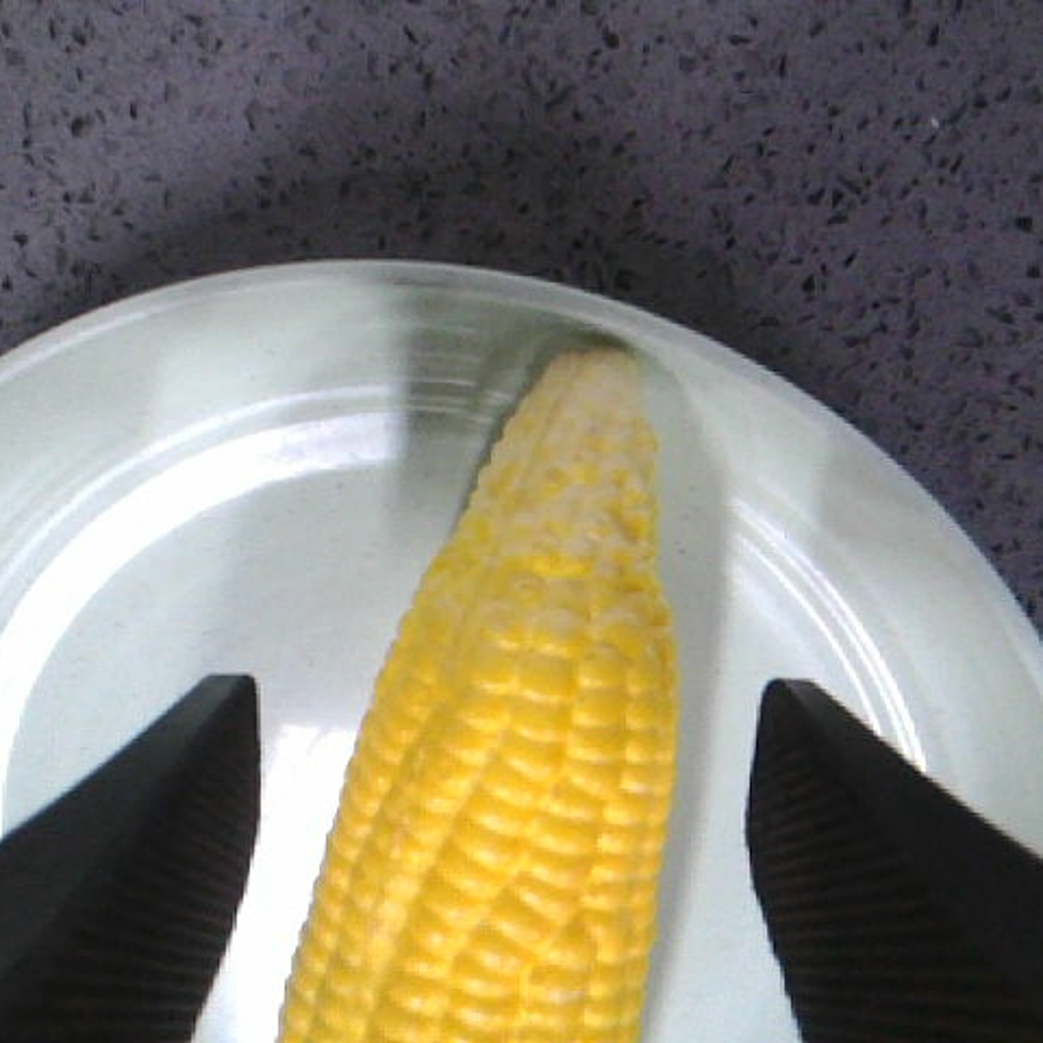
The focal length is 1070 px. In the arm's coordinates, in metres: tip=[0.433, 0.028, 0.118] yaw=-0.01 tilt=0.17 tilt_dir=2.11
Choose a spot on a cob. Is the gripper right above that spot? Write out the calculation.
Cob: at (483, 900)
Spot straight below the gripper: (519, 731)
Gap right in the picture: about -0.004 m
Gap up in the picture: about -0.019 m
Picture right, in the arm's axes = (cos(yaw), sin(yaw)) = (cos(-0.01), sin(-0.01)) = (1.000, -0.010)
Picture up, in the arm's axes = (-sin(yaw), cos(yaw)) = (0.010, 1.000)
Move = gap right * picture right + gap up * picture up = -0.004 * (1.000, -0.010) + (-0.019) * (0.010, 1.000) = (-0.004, -0.019) m
New position = tip + move = (0.433, 0.028) + (-0.004, -0.019) = (0.429, 0.009) m
Distance to move = sqrt((-0.004)^2 + (-0.019)^2) = 0.019 m
Lined up (within 0.02 m)? 0.019 < 0.02, so yes
